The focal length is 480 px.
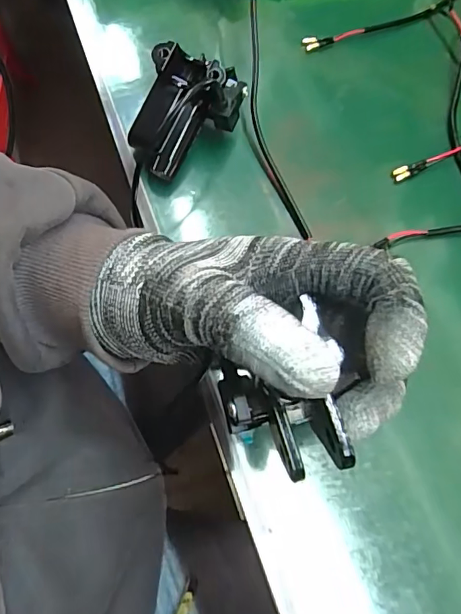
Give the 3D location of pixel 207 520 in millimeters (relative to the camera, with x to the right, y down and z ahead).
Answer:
(-29, 187, 491)

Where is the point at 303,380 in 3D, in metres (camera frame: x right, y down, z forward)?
(0.020, 0.020, 0.157)

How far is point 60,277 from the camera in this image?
219mm

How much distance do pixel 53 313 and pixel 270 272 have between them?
107 mm

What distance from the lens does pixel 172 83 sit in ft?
0.882

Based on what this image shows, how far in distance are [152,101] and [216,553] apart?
368mm

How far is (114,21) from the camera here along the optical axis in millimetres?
443

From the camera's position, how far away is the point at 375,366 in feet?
0.604

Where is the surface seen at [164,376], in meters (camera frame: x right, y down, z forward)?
(-0.087, 0.076, 0.605)

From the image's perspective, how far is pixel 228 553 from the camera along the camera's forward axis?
1.468 ft

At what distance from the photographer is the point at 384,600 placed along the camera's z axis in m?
0.244

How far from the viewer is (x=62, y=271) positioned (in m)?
0.219

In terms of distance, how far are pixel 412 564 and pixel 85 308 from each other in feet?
0.596

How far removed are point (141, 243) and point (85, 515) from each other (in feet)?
0.512

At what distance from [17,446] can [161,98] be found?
214mm

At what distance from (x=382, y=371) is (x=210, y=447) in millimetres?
850

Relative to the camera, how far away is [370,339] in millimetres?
188

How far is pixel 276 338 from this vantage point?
0.514ft
